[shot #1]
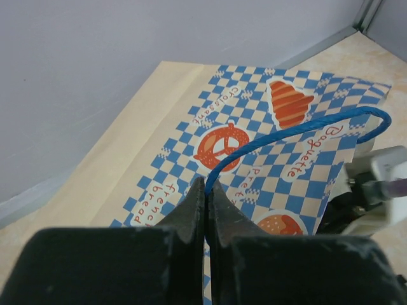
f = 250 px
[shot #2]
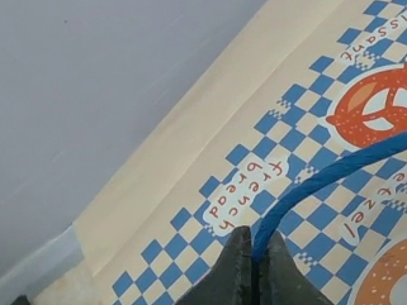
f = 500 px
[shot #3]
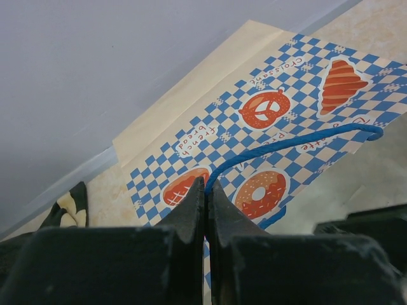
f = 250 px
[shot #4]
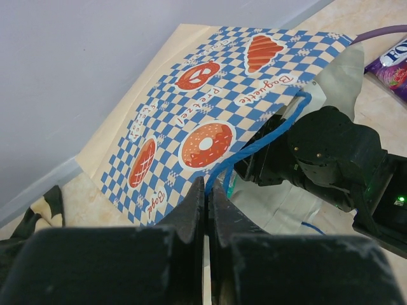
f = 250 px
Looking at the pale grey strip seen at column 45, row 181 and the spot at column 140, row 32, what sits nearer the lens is the spot at column 140, row 32.
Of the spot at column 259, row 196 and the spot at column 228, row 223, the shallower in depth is the spot at column 228, row 223.
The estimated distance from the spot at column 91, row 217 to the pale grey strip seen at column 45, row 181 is 15 centimeters.
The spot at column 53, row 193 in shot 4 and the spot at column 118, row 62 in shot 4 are 30 centimeters apart.
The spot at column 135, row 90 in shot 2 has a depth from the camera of 47 centimeters.
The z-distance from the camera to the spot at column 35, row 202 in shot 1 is 43 centimeters.
